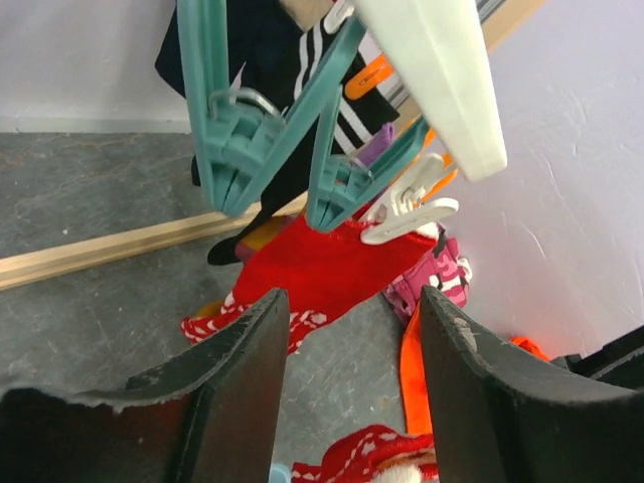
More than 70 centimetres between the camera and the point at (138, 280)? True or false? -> false
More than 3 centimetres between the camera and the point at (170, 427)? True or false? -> true
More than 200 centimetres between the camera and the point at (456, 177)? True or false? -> false
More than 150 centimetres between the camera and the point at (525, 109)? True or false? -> false
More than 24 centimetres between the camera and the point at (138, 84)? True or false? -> true
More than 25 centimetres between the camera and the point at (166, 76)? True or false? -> true
